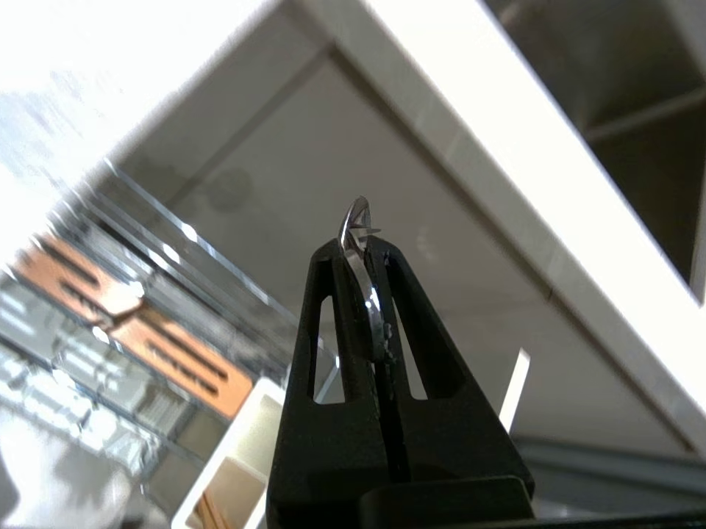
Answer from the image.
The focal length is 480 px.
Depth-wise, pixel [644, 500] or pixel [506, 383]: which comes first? pixel [506, 383]
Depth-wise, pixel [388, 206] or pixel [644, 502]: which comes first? pixel [388, 206]
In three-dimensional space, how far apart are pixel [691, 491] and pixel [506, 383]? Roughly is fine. about 396 mm
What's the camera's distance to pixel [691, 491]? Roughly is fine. about 624 mm
